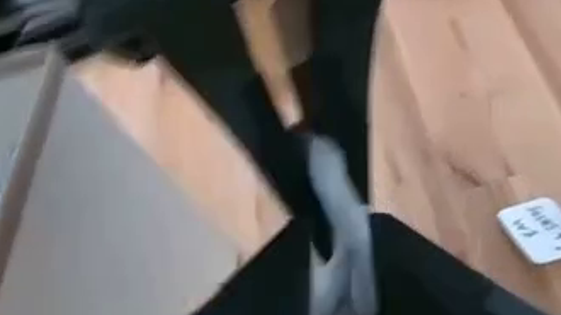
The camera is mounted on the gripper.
Fingertips: closer than 0.4 m to the box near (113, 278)?
Yes
